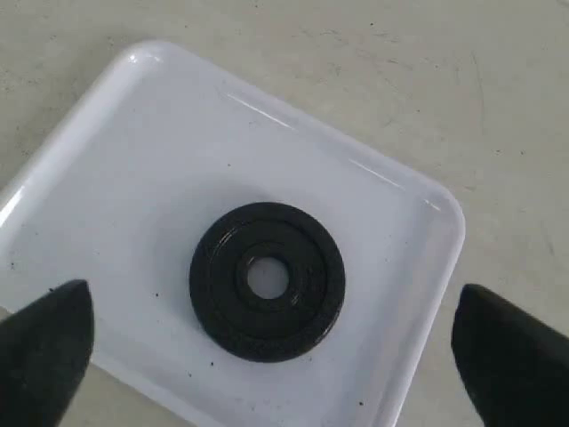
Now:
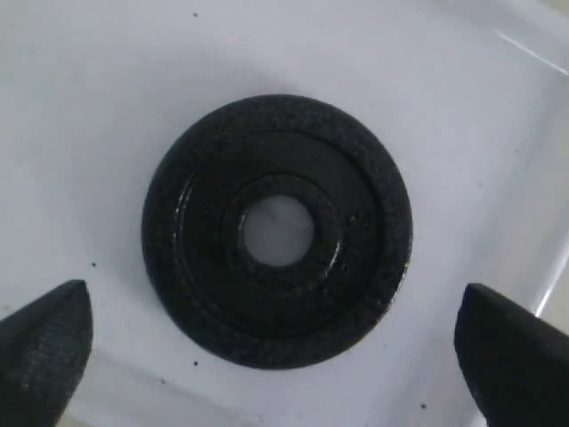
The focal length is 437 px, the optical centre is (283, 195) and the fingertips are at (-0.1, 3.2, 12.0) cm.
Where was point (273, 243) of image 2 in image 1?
[264, 285]
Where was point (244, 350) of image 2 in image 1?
[244, 344]
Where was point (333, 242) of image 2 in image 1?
[300, 283]
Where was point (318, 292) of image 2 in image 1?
[291, 311]
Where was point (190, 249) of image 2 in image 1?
[217, 281]
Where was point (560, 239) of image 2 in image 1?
[435, 291]
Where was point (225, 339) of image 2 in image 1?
[233, 337]
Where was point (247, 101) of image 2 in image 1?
[252, 204]
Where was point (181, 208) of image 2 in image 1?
[213, 258]
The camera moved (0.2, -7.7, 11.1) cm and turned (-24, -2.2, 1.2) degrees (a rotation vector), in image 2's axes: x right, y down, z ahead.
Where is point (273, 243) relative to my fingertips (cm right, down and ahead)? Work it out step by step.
Same point in image 1: (264, 285)
Lens distortion: small
Corrected for the turn = (264, 285) rotated by (24, 2.2, -1.2) degrees = (281, 99)
Disparity in y = 99 - 243 = -144 px
Pixels from centre = 99 - 195 = -96 px
Depth = (focal length · move down - pixels from centre · move ahead) / disparity = (437 · (-7.7) - (-96) · 11.1) / (-144) = (-3364.9 - (-1065.6)) / (-144) = -2299.3 / (-144) = 16.0 cm
Right of the camera = (x - centre x) · depth / focal length = (273 - 283) · 16.0 / 437 = -0.4 cm
Down from the camera = (y - centre y) · depth / focal length = (243 - 195) · 16.0 / 437 = 1.8 cm
From the fingertips = (right, down, depth) - fingertips = (-0.4, 1.8, 16.0) - (-0.1, 3.2, 12.0) = (-0.3, -1.4, 4.0) cm
Between the fingers? no
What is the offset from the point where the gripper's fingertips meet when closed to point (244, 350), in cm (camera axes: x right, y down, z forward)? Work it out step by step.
Same point in image 1: (244, 344)
Lens distortion: small
Corrected for the turn = (244, 344) rotated by (24, 2.2, -1.2) degrees = (264, 156)
Disparity in y = 156 - 350 = -194 px
Pixels from centre = 156 - 195 = -39 px
Depth = (focal length · move down - pixels from centre · move ahead) / disparity = (437 · (-7.7) - (-39) · 11.1) / (-194) = (-3364.9 - (-432.9)) / (-194) = -2932 / (-194) = 15.1 cm
Right of the camera = (x - centre x) · depth / focal length = (244 - 283) · 15.1 / 437 = -1.3 cm
Down from the camera = (y - centre y) · depth / focal length = (350 - 195) · 15.1 / 437 = 5.4 cm
From the fingertips = (right, down, depth) - fingertips = (-1.3, 5.4, 15.1) - (-0.1, 3.2, 12.0) = (-1.2, 2.2, 3.1) cm
Between the fingers? no
